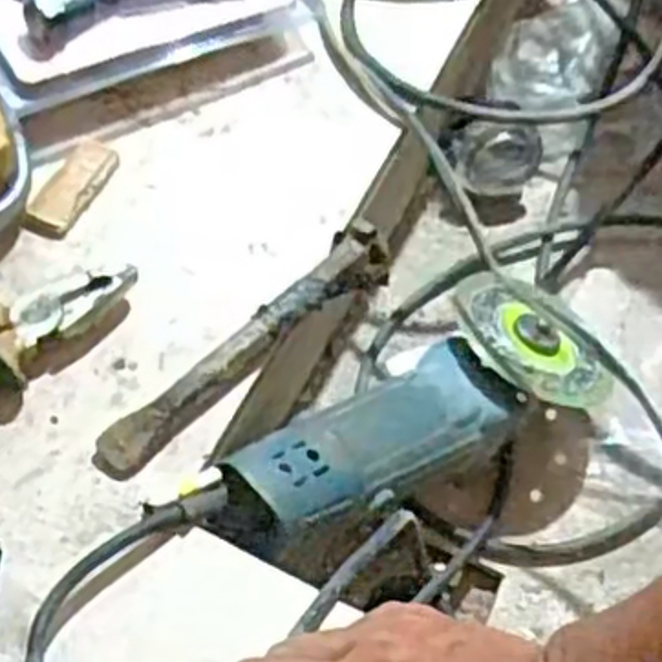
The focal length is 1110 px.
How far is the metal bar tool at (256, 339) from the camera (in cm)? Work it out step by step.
Edge pixels: (100, 471), (378, 240)
Physical size across the line of sight ~ 17.7 cm
Apparent size = sqrt((378 - 100)**2 + (471 - 240)**2) = 361 px
Depth = focal length * physical size / apparent size = 1110 * 17.7 / 361 = 54.4 cm
